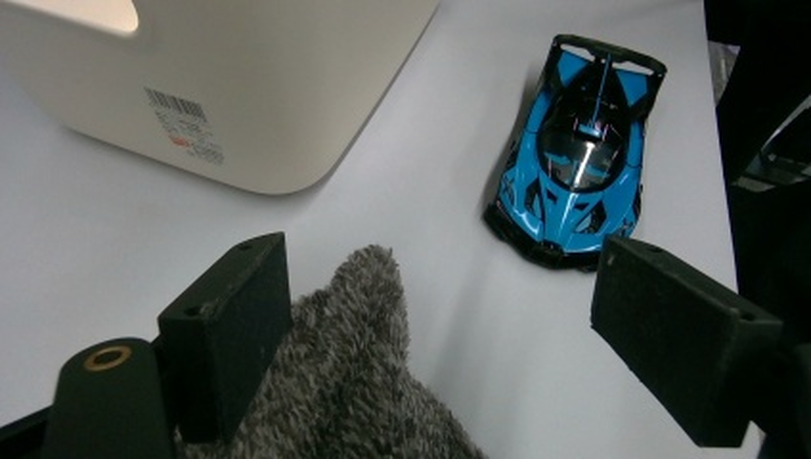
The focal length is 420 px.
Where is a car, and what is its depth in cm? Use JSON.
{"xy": [567, 201], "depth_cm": 19.6}
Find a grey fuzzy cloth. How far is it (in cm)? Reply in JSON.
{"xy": [341, 406], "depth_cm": 11.9}
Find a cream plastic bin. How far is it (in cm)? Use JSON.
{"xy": [232, 87], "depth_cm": 14.2}
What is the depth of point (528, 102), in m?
0.27
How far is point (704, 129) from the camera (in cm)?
26.6
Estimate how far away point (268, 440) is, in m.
0.11
